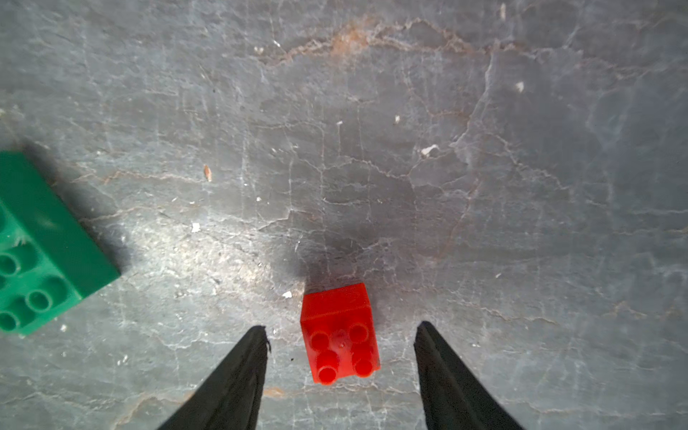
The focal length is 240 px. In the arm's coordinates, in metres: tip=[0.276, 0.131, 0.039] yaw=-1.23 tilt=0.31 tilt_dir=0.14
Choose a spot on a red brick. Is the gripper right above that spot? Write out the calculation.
Red brick: at (337, 316)
Where the gripper would land: (339, 338)
Offset right in the picture ≈ 0.000 m
Offset up in the picture ≈ 0.008 m
Picture right, in the arm's axes = (cos(yaw), sin(yaw)) = (cos(-1.23), sin(-1.23)) = (0.334, -0.942)
Picture up, in the arm's axes = (-sin(yaw), cos(yaw)) = (0.942, 0.334)
Move = offset right × picture right + offset up × picture up = 0.000 × (0.334, -0.942) + 0.008 × (0.942, 0.334) = (0.008, 0.003) m
Goal = tip + move = (0.276, 0.131) + (0.008, 0.003) = (0.284, 0.134) m
Length of the move = √(0.008² + 0.003²) = 0.009 m
Lined up (within 0.02 m)? 0.009 < 0.02, so yes
